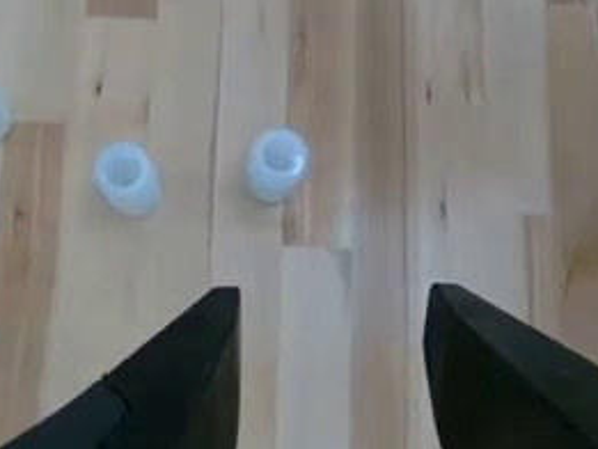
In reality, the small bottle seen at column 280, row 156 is 3.3 centimeters wide.
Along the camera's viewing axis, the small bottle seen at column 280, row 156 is 42.4 centimeters out.
